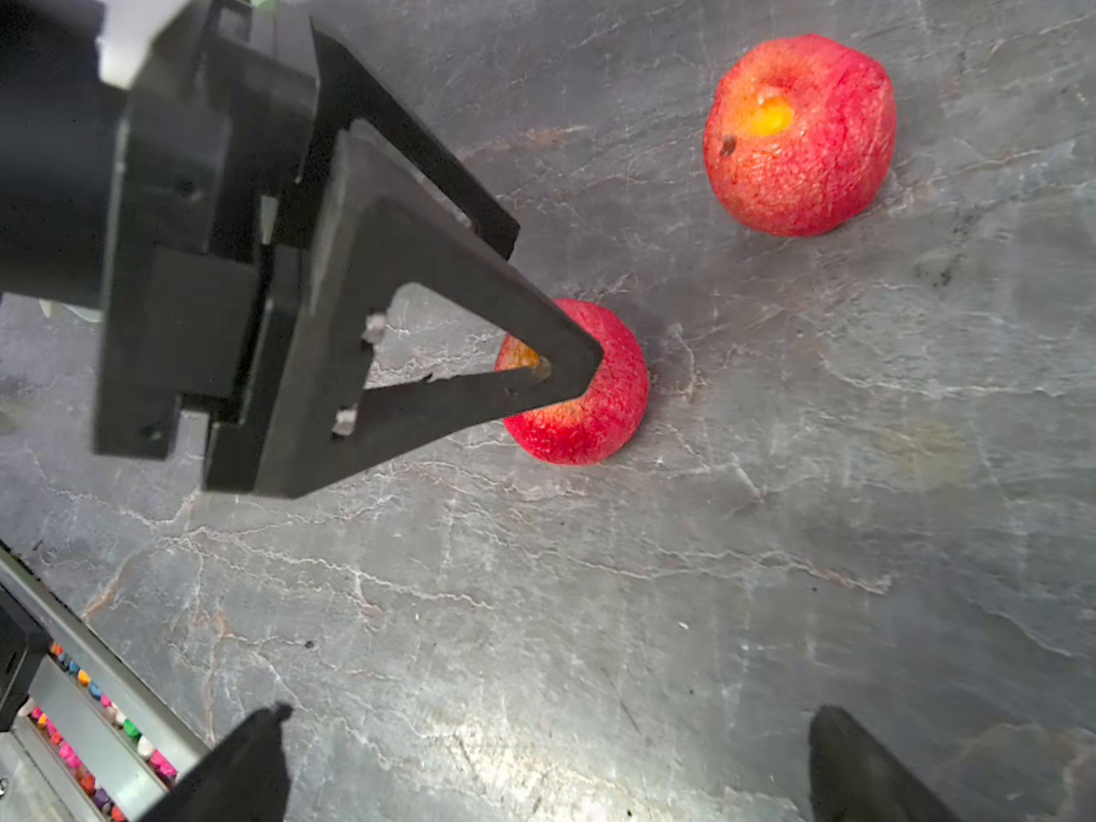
- Could you tell me whether the red apple at (802, 116) would fit into a gap 30 mm wide?
(A) No
(B) Yes
- A
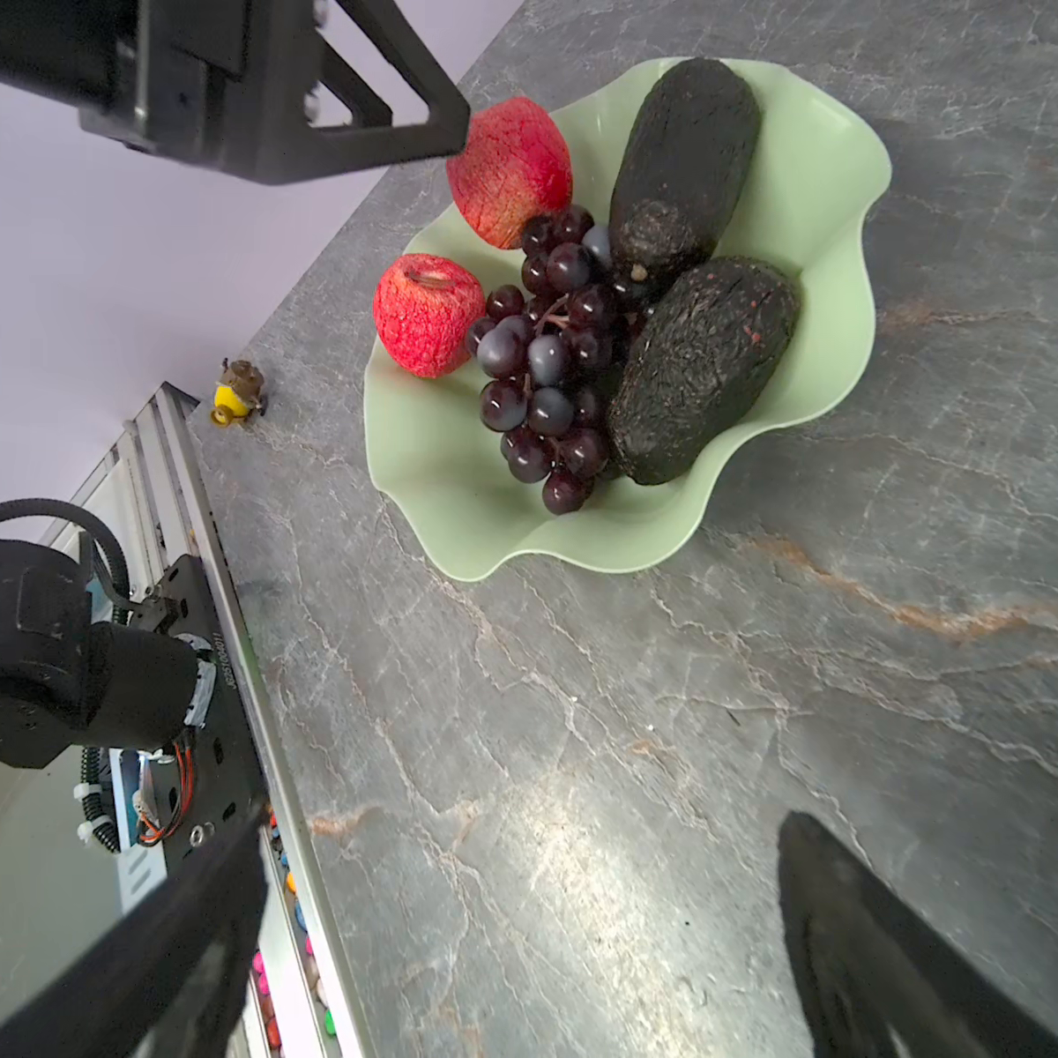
- Could you tell me whether the black avocado at (718, 332) would fit into a gap 58 mm wide?
(A) Yes
(B) No
- A
